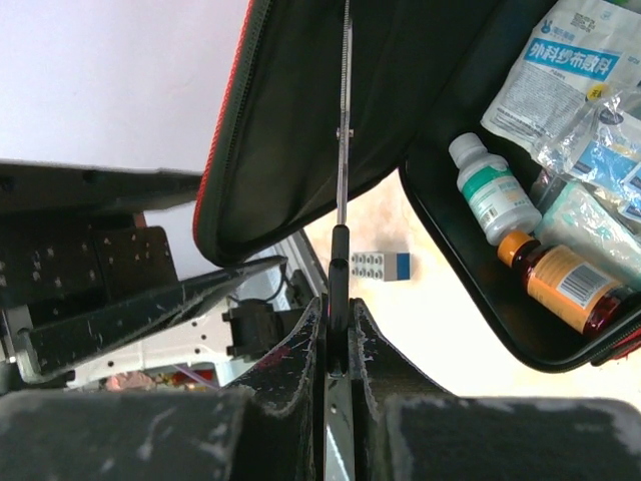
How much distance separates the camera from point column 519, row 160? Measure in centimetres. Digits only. 35.2
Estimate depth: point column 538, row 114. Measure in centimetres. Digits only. 32.4
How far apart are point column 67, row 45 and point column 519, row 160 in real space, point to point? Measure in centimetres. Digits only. 57.7
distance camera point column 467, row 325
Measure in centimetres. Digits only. 42.9
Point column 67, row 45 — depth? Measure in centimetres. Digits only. 58.4
